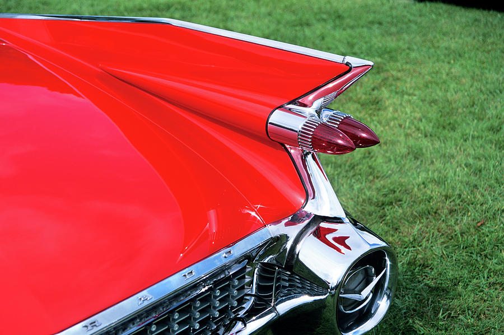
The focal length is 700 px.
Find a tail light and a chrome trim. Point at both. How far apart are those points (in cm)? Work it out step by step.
Tail light: at (322, 120), depth ≈ 176.6 cm
Chrome trim: at (316, 184), depth ≈ 187.2 cm
Gap in the image plane ≈ 16.4 cm
Depth gap = 187.2 - 176.6 = 10.6 cm
Distance = sqrt(gap in the image plane^2 + depth gap^2) = sqrt(16.4^2 + 10.6^2) = 19.5 cm
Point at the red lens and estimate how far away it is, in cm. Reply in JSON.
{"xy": [358, 133], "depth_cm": 175.4}
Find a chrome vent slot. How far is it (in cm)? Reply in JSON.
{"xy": [280, 286], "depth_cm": 182.5}
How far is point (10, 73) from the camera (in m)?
2.003
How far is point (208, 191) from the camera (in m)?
1.755
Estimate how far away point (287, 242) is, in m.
1.769
